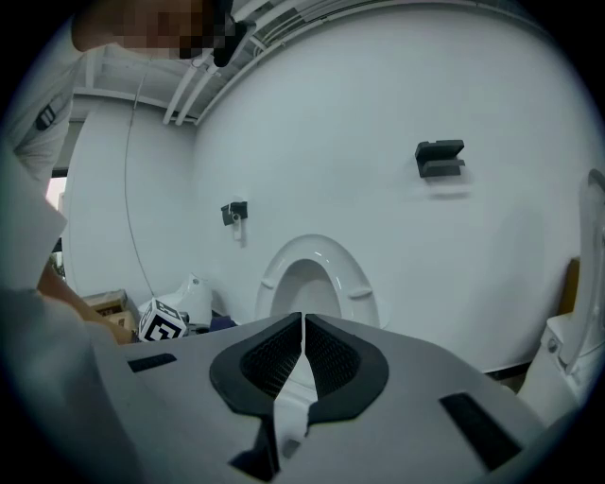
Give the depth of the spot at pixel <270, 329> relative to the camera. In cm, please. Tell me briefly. Close to 8.4 cm.
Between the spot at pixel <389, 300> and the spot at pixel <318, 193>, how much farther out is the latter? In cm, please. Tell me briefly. Depth difference is 12.1 cm.
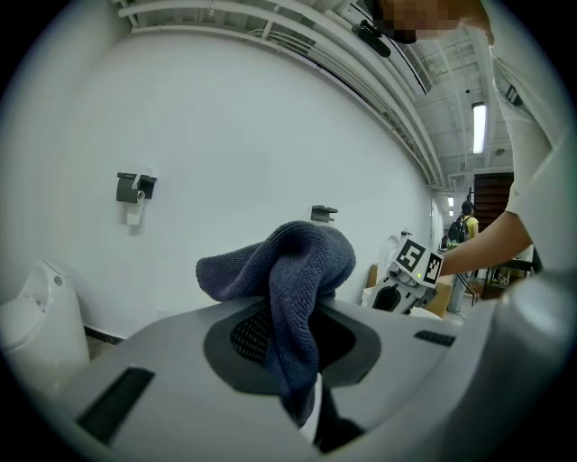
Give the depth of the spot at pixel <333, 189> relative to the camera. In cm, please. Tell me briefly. Close to 101.7 cm.
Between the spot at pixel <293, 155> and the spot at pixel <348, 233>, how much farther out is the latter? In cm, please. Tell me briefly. Depth difference is 27.7 cm.
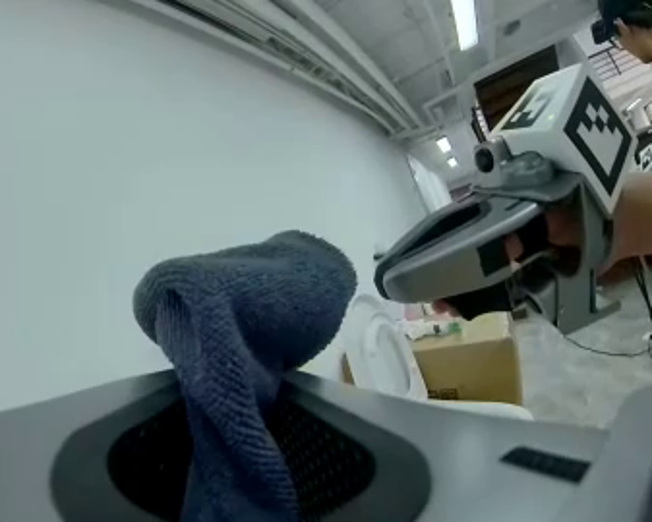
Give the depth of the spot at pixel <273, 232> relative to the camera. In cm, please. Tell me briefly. Close to 134.2 cm.
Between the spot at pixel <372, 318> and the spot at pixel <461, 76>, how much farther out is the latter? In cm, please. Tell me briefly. Depth difference is 223.1 cm.
